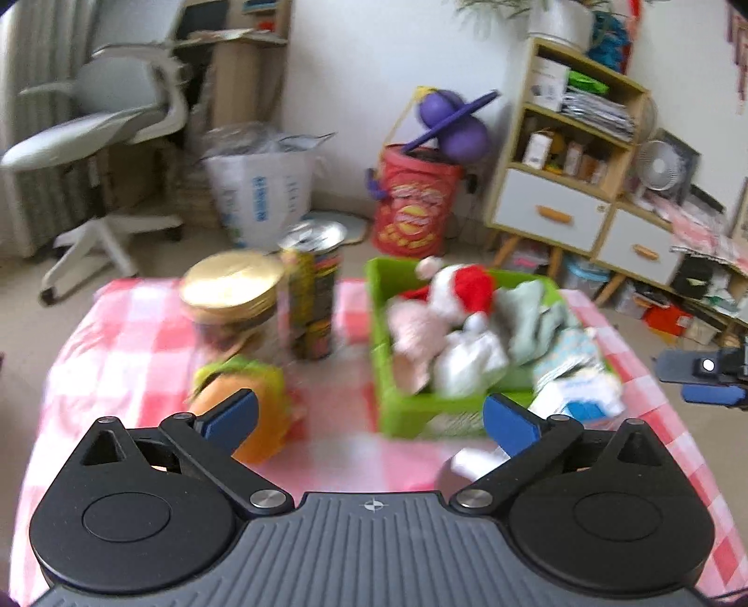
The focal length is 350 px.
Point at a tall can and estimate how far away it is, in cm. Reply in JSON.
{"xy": [310, 247], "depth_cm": 27.4}
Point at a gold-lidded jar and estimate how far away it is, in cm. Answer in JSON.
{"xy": [229, 292], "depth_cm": 24.9}
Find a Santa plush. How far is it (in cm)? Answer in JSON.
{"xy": [458, 292], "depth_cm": 32.2}
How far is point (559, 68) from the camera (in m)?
0.68
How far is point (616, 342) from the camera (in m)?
0.45
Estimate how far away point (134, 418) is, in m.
0.26
